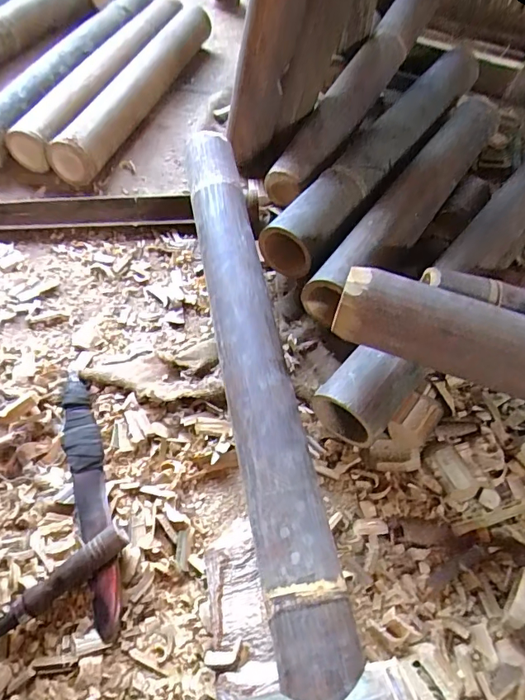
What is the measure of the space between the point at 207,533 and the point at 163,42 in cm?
87.5

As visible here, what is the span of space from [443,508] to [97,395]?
398 mm

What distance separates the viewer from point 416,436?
0.523m

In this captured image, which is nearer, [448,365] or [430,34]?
[448,365]

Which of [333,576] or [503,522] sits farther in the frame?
[503,522]

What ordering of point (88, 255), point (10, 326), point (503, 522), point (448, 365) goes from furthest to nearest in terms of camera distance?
point (88, 255) → point (10, 326) → point (503, 522) → point (448, 365)

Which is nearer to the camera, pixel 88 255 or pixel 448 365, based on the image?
pixel 448 365

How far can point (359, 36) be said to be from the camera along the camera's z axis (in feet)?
2.636

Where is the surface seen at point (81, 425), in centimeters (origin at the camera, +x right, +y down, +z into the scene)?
(-19.4, 8.1, 51.0)

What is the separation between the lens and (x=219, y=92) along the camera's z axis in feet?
2.933

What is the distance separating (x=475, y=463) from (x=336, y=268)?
0.874 feet

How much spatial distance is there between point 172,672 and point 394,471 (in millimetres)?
283

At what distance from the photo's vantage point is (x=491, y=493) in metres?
0.501

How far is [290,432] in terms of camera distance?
1.358 feet

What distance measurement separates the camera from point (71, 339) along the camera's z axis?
0.591 metres

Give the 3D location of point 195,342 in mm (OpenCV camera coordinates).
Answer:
(-84, -10, 596)

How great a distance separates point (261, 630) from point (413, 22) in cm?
99.1

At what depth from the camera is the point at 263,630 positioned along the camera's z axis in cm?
39.4

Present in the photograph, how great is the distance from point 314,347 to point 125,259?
0.960 feet

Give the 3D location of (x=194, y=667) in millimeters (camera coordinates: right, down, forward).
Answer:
(-60, 279, 418)

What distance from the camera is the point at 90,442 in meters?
0.505

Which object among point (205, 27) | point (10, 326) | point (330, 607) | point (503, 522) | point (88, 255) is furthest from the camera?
point (205, 27)

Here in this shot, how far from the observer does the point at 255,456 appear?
0.407 m
